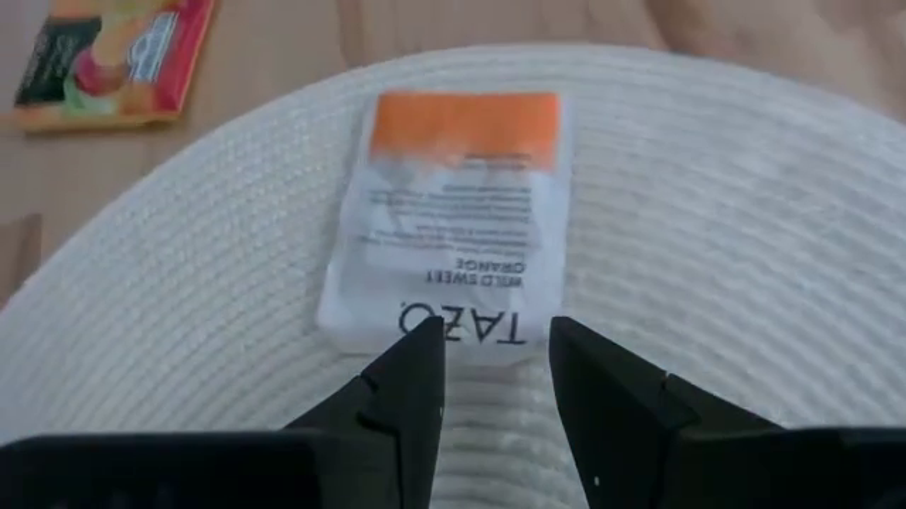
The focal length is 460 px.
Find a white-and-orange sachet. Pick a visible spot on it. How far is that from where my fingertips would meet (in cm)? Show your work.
Where the fingertips would meet: pixel (506, 335), depth: about 10.9 cm
White-and-orange sachet: pixel (453, 212), depth: about 13.7 cm
Forward = object depth - fingertip depth = 13.7 - 10.9 = 2.8 cm
Right of the fingertips: about -1.3 cm
Down from the fingertips: about -3.2 cm
Straight-line distance = sqrt(forward^2 + right^2 + down^2) = sqrt(2.8^2 + (-1.3)^2 + (-3.2)^2) = 4.4 cm
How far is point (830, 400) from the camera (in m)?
0.107
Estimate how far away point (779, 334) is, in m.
0.113
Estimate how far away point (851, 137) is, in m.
0.123
